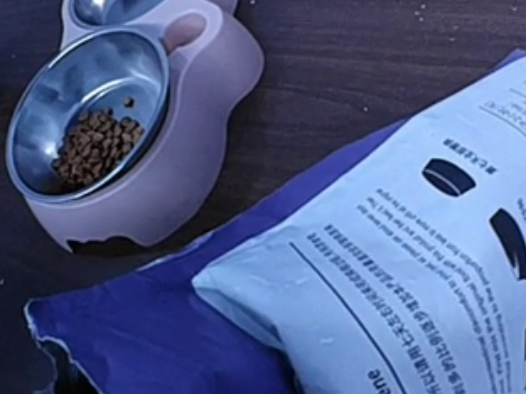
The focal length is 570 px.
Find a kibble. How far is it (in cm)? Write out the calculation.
Pixel: (100, 140)
Opposite edges: (60, 177), (120, 117)
Size in the image = sqrt((120 - 60)^2 + (177 - 117)^2) = 85 px
Actual size ≈ 6.1 cm
Depth = focal length * actual size / size in the image = 570 * 6.1 / 85 = 40.9 cm
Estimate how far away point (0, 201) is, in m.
0.470
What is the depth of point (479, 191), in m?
0.137
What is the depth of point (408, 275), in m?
0.119
